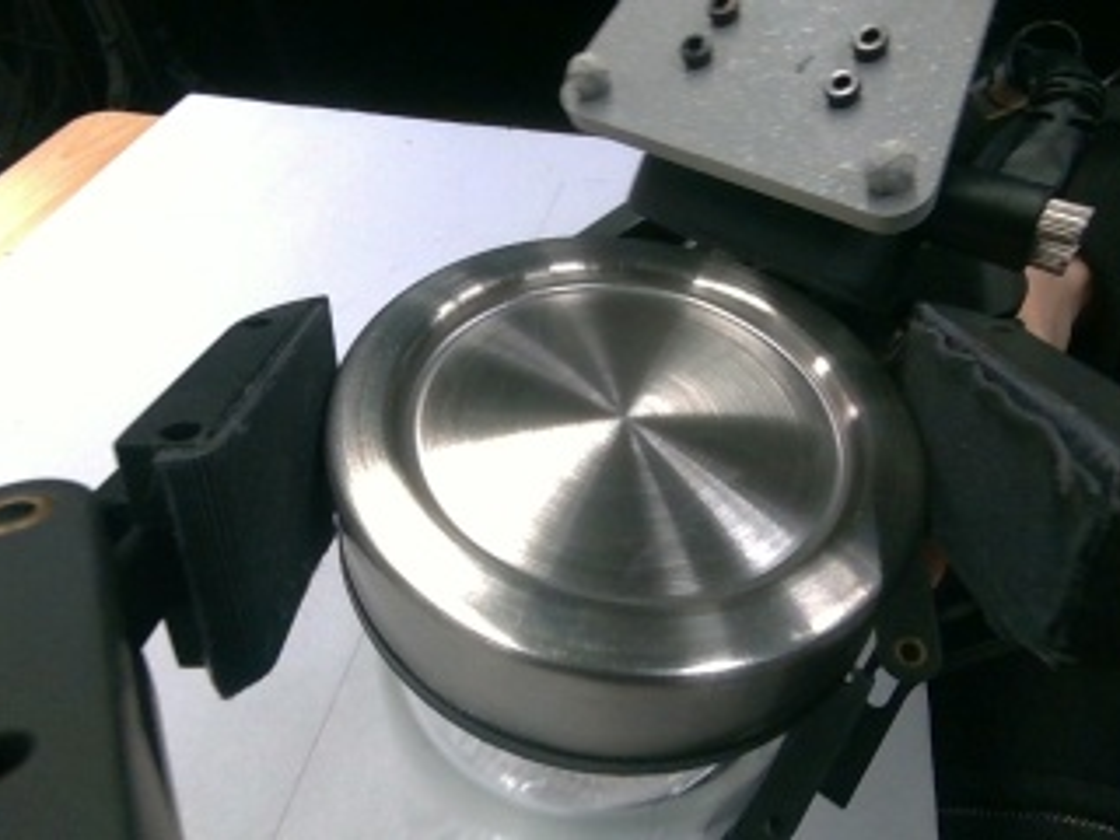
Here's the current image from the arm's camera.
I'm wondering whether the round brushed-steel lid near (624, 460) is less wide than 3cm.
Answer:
No
